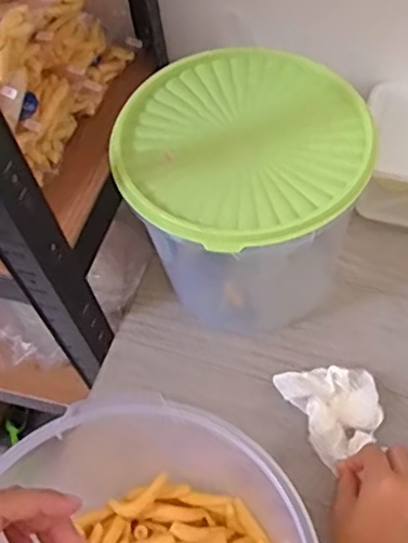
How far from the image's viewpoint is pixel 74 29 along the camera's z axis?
24.97 inches

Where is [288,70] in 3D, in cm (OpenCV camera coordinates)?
(7.6, -18.1, 56.3)

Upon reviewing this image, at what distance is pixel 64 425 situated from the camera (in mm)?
402

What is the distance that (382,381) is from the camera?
580mm

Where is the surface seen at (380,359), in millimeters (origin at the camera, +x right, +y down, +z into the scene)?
(164, 81, 593)

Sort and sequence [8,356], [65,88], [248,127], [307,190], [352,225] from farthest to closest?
[8,356], [352,225], [65,88], [248,127], [307,190]

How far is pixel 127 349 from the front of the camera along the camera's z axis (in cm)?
62.3

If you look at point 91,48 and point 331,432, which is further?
point 91,48

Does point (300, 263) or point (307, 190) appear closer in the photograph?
point (307, 190)

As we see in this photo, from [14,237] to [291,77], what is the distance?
0.892 feet

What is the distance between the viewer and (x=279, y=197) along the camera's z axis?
0.476 meters

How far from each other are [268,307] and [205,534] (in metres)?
0.220

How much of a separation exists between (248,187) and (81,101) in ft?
0.823

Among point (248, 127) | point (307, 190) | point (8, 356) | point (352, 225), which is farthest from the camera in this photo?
point (8, 356)

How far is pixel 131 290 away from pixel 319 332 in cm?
35.9

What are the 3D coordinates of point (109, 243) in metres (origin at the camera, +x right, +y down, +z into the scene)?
(-0.128, -0.039, 0.898)

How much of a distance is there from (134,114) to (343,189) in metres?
0.193

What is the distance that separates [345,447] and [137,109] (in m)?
0.336

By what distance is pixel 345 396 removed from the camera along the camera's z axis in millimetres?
563

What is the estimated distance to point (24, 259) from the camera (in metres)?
0.551

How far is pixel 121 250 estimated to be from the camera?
2.976ft

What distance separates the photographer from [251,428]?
576 millimetres

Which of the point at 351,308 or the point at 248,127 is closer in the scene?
the point at 248,127
